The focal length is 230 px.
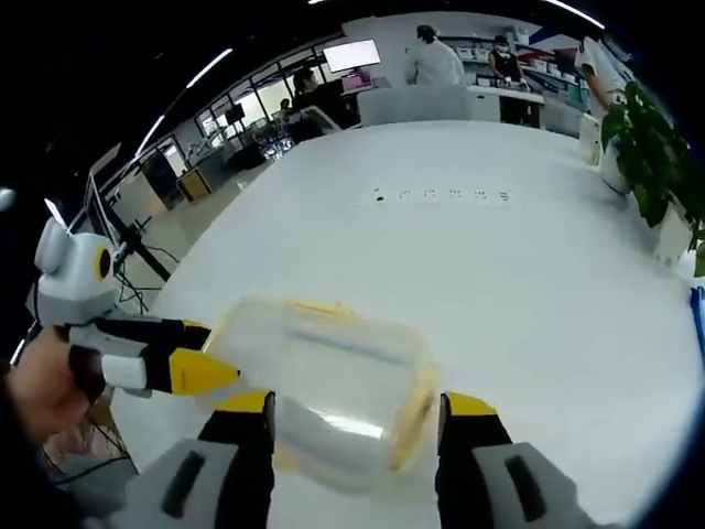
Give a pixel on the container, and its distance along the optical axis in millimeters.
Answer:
(331, 369), 207 millimeters

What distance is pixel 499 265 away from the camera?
227mm

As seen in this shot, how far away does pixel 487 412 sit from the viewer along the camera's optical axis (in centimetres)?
7.0

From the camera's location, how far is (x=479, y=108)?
1593 mm

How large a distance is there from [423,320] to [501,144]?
55.8 cm

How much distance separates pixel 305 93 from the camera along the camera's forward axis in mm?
1426

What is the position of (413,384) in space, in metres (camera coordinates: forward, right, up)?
(0.178, 0.050, -0.086)

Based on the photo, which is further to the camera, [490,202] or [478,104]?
[478,104]

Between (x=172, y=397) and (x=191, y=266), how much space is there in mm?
319

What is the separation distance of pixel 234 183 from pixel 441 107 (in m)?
4.166

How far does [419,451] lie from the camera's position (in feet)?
0.462

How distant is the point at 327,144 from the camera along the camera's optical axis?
73.6 centimetres

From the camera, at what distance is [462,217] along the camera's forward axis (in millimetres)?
292

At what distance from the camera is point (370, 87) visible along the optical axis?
1.998 metres

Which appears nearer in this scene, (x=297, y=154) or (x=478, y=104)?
(x=297, y=154)

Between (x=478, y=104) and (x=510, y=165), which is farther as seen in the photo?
(x=478, y=104)

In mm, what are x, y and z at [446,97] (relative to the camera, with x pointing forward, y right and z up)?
(616, 348, 702)

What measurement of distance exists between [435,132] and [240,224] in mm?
617
